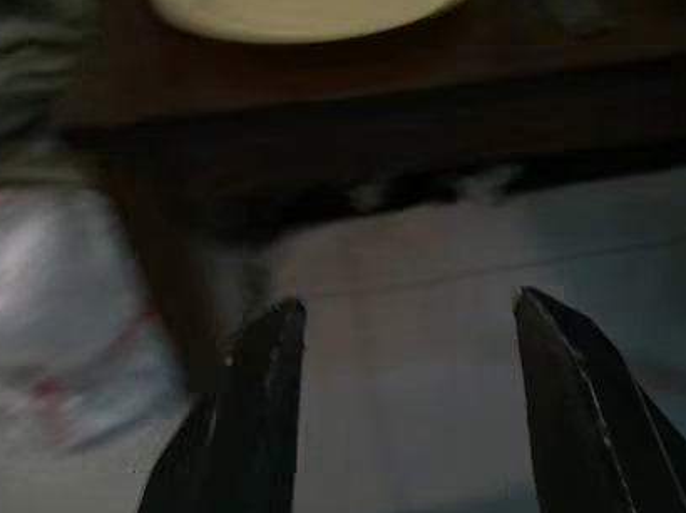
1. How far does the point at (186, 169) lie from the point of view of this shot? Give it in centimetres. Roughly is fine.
~37 centimetres
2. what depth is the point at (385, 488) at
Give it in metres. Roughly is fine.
~0.92 metres
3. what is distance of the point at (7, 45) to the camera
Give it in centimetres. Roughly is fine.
~100 centimetres
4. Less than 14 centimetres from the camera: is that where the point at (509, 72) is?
No
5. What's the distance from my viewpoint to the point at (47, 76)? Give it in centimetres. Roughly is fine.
~95 centimetres
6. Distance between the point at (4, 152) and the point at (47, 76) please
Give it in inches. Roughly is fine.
~5 inches
